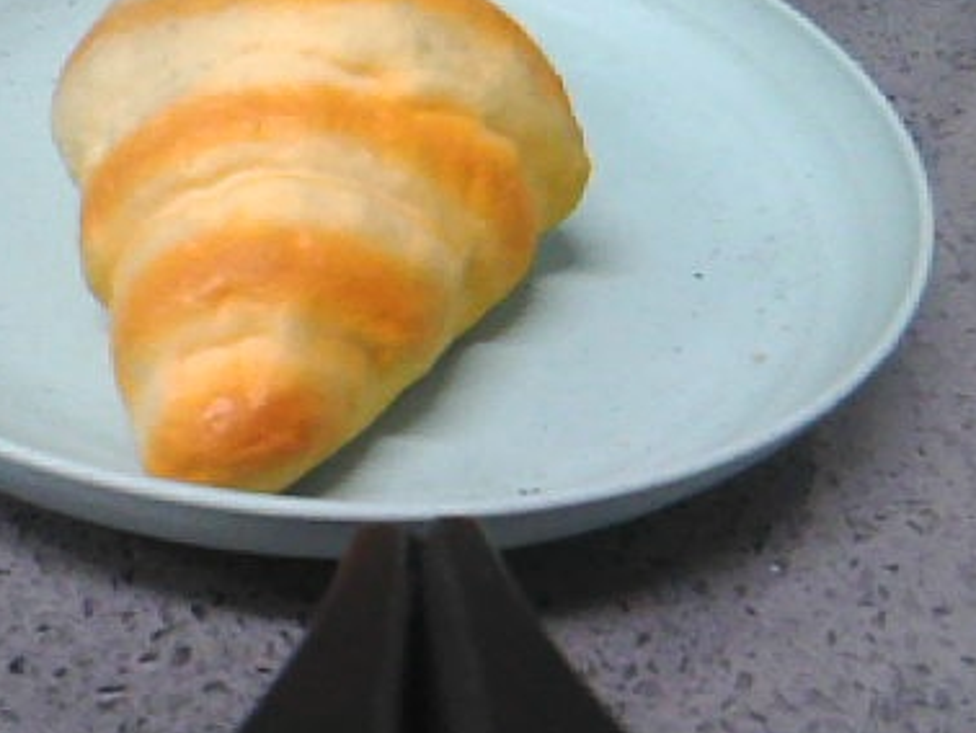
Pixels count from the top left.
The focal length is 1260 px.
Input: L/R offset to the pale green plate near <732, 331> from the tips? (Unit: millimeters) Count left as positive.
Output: -51
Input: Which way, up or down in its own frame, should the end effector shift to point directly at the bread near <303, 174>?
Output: up
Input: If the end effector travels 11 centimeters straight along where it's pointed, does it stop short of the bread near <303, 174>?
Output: no
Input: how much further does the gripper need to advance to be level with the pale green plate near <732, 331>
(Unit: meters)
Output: 0.095
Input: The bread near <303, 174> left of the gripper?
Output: yes
